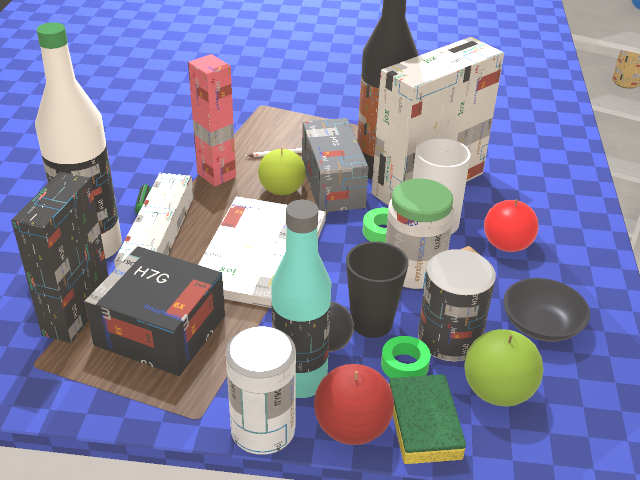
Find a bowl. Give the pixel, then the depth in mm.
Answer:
[546, 309], 995 mm

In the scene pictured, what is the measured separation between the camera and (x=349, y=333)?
2.997ft

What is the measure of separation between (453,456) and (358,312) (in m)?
0.198

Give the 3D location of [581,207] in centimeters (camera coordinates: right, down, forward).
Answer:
(37.2, -4.6, 116.7)

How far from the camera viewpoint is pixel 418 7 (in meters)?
1.705

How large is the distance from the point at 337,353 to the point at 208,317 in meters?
0.152

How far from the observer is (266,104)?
1375 mm

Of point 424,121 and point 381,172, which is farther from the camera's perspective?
point 381,172

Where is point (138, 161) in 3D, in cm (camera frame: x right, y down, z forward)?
(-27.2, -11.8, 123.3)

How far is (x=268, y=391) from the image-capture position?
0.762m

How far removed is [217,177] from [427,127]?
31.0cm

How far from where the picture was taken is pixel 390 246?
93.7 centimetres

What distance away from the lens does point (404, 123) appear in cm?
106.2

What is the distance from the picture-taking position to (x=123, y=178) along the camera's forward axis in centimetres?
119.7

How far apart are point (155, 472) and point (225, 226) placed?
3.352ft

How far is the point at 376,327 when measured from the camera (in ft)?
3.095

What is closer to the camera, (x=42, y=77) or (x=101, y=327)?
(x=101, y=327)

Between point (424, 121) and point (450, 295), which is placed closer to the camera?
point (450, 295)
